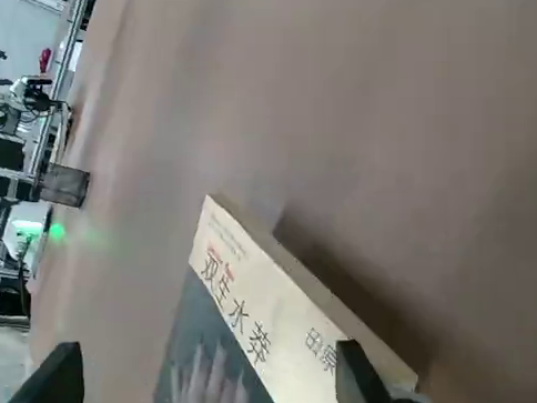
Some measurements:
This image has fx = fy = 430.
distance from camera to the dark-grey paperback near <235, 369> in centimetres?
23.8
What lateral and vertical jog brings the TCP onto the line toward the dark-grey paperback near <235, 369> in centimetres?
right by 0.8, down by 5.3
